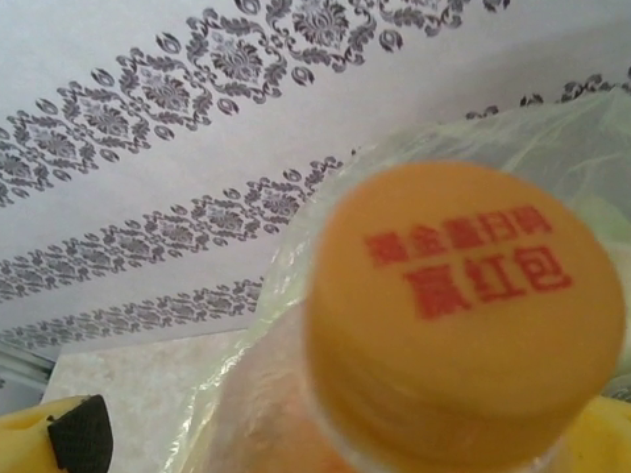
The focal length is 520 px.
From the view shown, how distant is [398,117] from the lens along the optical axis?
1.101 feet

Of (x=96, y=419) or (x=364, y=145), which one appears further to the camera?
(x=364, y=145)

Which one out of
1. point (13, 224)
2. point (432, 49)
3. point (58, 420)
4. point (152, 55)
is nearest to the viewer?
point (58, 420)

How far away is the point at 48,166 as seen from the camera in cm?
42.7

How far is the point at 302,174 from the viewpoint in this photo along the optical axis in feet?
1.303

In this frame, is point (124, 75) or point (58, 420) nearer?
point (58, 420)

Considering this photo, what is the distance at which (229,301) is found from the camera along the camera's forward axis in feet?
1.982

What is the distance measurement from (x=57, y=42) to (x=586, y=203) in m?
0.309

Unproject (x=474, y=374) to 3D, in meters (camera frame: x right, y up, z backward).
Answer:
(0.024, -0.021, -0.077)

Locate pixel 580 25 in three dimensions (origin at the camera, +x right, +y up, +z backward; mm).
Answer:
(139, 111, -264)

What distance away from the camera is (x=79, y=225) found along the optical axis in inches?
19.80

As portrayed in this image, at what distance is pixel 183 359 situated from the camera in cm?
69.7

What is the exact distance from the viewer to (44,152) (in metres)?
0.412

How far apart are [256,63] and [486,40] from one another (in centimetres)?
13.5

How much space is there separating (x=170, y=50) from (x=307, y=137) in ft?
0.345

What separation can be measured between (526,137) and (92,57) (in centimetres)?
26.6

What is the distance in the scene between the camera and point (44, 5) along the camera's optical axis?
29.7cm
